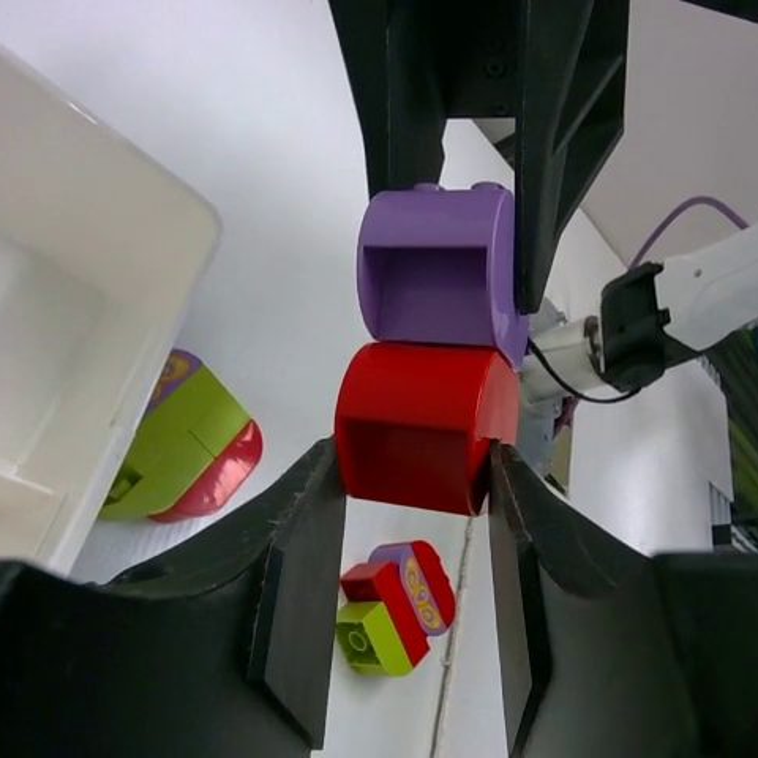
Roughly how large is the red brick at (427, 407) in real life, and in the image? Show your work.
Real span ~ 3.6 cm
Endpoints: (413, 507), (436, 346)
Apparent span = sqrt((436 - 413)**2 + (507 - 346)**2) = 163 px
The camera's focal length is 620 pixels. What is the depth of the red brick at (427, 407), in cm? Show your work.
Distance = focal length * real span / apparent span = 620 * 3.6 / 163 = 13.7 cm
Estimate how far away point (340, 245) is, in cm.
45.8
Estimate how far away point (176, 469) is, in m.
0.290
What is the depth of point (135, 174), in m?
0.255
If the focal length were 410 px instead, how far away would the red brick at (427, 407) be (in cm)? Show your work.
Distance = focal length * real span / apparent span = 410 * 3.6 / 163 = 9.1 cm
